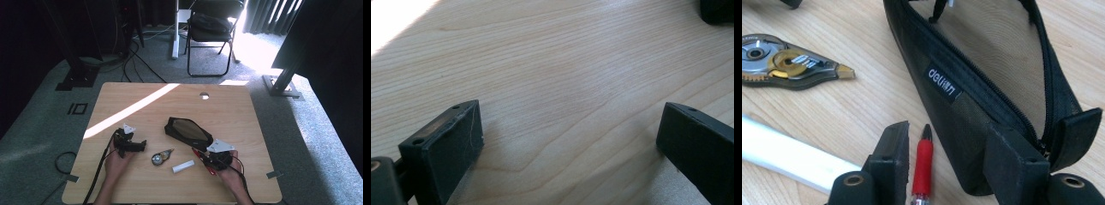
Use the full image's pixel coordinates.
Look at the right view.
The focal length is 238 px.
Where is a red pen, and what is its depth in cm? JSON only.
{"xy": [923, 164], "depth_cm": 15.8}
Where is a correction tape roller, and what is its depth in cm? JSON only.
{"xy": [780, 61], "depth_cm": 18.8}
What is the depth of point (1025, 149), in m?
0.078
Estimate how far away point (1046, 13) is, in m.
0.298
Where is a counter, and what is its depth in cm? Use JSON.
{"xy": [857, 110], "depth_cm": 18.6}
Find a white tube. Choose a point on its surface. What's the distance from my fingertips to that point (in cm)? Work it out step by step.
Where the fingertips would meet: at (943, 149), depth ≈ 11.2 cm
White tube: at (780, 153), depth ≈ 13.9 cm
Ahead = object depth - fingertip depth = 13.9 - 11.2 = 2.7 cm
Right of the fingertips ≈ -9.3 cm
Down from the fingertips ≈ 0.4 cm
Distance = √(ahead² + right² + down²) = √(2.7² + (-9.3)² + 0.4²) = 9.7 cm
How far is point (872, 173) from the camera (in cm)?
7.6
